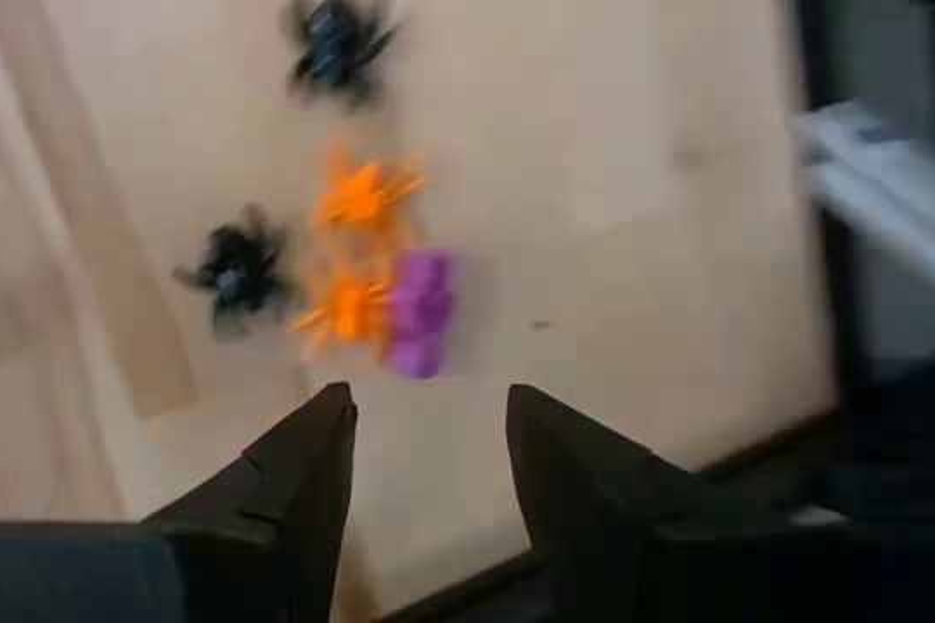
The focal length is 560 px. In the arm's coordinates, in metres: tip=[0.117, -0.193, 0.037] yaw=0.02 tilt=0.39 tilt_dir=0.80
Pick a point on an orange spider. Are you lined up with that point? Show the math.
Orange spider: at (354, 314)
Where the gripper would land: (370, 368)
Error right in the picture ≈ -0.005 m
Error up in the picture ≈ 0.016 m
Picture right, in the arm's axes = (cos(yaw), sin(yaw)) = (cos(0.02), sin(0.02)) = (1.000, 0.020)
Picture up, in the arm's axes = (-sin(yaw), cos(yaw)) = (-0.020, 1.000)
Move = error right · picture right + error up · picture up = -0.005 · (1.000, 0.020) + 0.016 · (-0.020, 1.000) = (-0.005, 0.016) m
Target = tip + move = (0.117, -0.193) + (-0.005, 0.016) = (0.112, -0.177) m
Length of the move = √((-0.005)² + 0.016²) = 0.017 m
Lined up (within 0.02 m)? 0.017 < 0.02, so yes
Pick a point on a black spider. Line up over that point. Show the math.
Black spider: at (338, 35)
Where the gripper would land: (370, 368)
Error right in the picture ≈ -0.008 m
Error up in the picture ≈ 0.089 m
Picture right, in the arm's axes = (cos(yaw), sin(yaw)) = (cos(0.02), sin(0.02)) = (1.000, 0.020)
Picture up, in the arm's axes = (-sin(yaw), cos(yaw)) = (-0.020, 1.000)
Move = error right · picture right + error up · picture up = -0.008 · (1.000, 0.020) + 0.089 · (-0.020, 1.000) = (-0.010, 0.089) m
Target = tip + move = (0.117, -0.193) + (-0.010, 0.089) = (0.107, -0.104) m
Length of the move = √((-0.010)² + 0.089²) = 0.090 m
Lined up already (within 0.02 m)? 0.090 ≥ 0.02, so no
